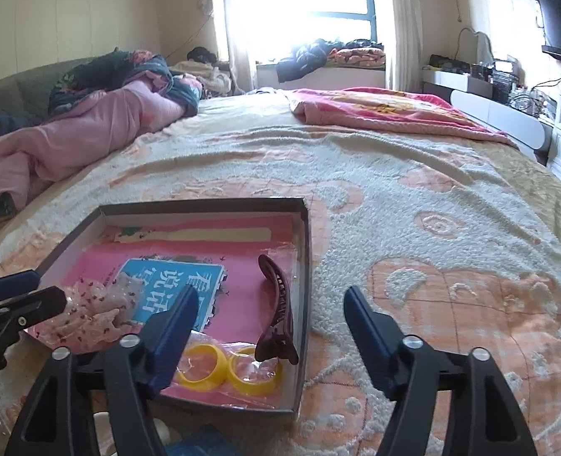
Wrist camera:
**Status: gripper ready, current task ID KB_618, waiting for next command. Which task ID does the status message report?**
The status message reports task ID KB_618.

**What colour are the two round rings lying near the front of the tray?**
The two rings are yellow.

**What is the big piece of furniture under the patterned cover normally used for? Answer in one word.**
Sleeping

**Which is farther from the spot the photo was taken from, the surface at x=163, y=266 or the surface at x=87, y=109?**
The surface at x=87, y=109.

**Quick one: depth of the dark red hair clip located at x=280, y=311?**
6.4 inches.

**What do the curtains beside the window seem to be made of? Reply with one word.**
Fabric

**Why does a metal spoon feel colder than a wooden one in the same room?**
Metal conducts heat away from your hand faster than wood does.

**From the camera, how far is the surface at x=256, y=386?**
5.4 inches.

